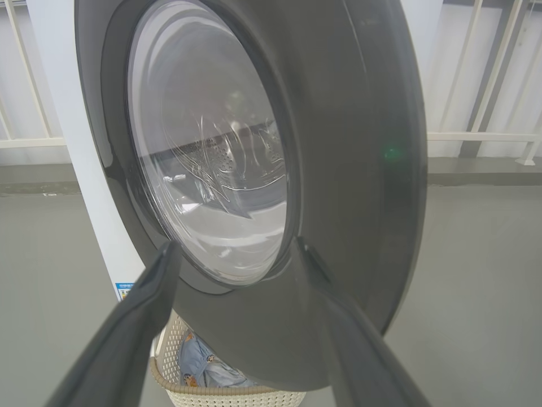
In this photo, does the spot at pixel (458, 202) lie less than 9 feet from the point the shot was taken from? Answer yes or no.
yes
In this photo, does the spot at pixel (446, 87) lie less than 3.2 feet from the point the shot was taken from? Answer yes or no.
no
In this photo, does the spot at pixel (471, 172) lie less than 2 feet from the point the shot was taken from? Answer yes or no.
no
